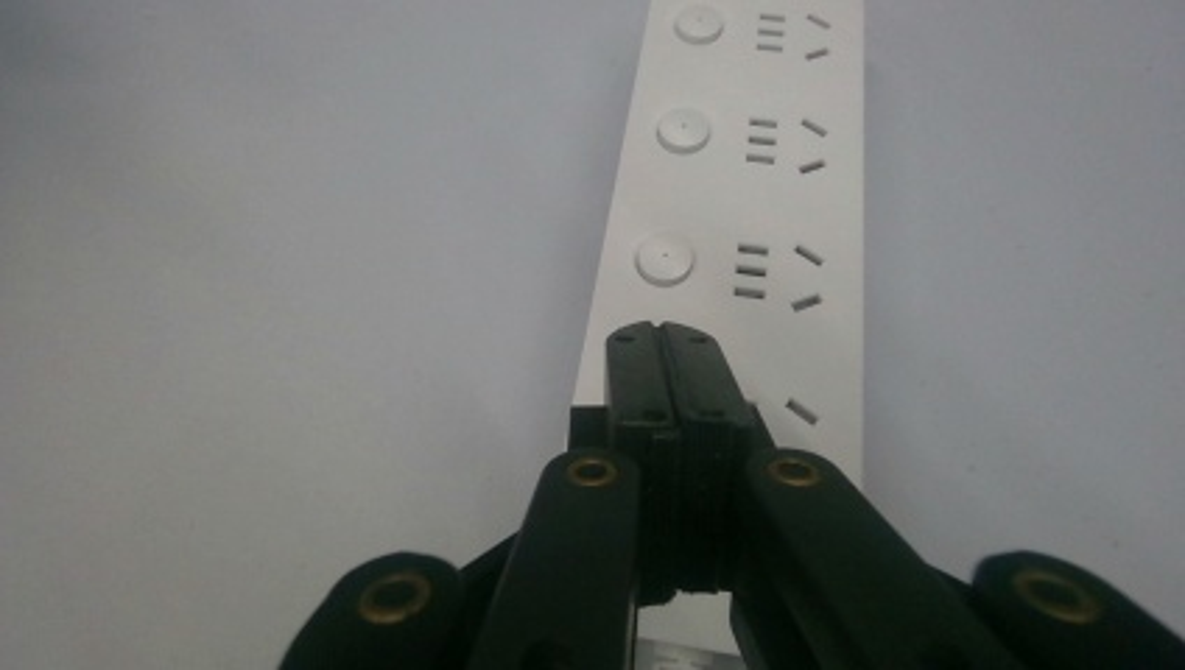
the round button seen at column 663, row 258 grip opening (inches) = 0.6
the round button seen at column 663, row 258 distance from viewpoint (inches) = 6.1
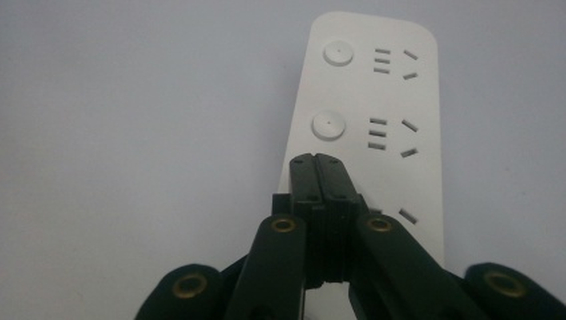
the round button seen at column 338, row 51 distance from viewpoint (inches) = 5.8
